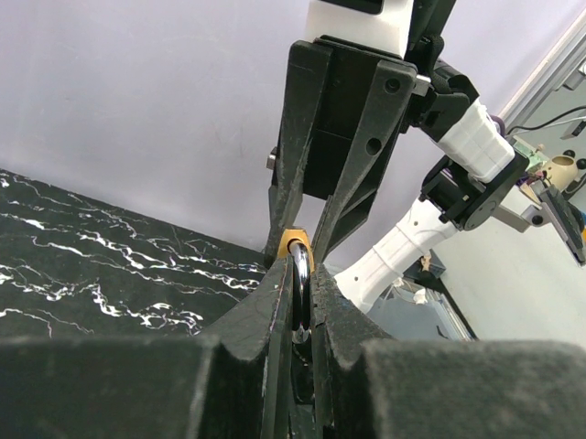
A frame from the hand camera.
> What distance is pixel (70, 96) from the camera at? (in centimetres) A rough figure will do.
Roughly 65 centimetres.
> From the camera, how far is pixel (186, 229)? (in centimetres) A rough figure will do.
Roughly 79 centimetres.
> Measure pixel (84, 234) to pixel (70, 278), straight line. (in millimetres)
Roughly 102 millimetres.
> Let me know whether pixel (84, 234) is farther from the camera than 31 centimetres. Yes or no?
Yes.
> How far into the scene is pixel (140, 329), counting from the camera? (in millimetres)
Roughly 562 millimetres.
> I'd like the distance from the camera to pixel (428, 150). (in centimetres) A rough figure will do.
Roughly 81 centimetres.
